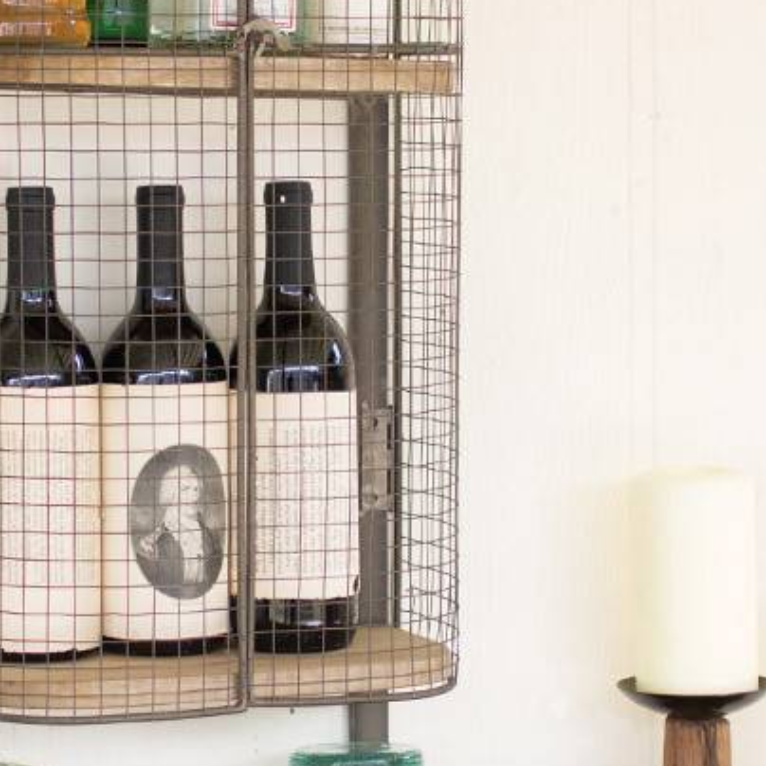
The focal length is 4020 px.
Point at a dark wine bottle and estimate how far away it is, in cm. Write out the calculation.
Pixel: (300, 446)
Edge pixels: (291, 179), (310, 647)
Size in the image = sqrt((310 - 291)**2 + (647 - 179)**2) = 468 px
True size ~ 29.8 cm
Distance from the camera = focal length * true size / size in the image = 4020 * 29.8 / 468 = 256.0 cm
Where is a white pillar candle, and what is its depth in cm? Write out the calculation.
Pixel: (696, 581)
Edge pixels: (693, 469), (696, 691)
Size in the image = sqrt((696 - 693)**2 + (691 - 469)**2) = 222 px
True size ~ 14.7 cm
Distance from the camera = focal length * true size / size in the image = 4020 * 14.7 / 222 = 266.2 cm
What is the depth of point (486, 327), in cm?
273.8
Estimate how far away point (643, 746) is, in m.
2.78
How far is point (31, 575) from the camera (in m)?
2.52
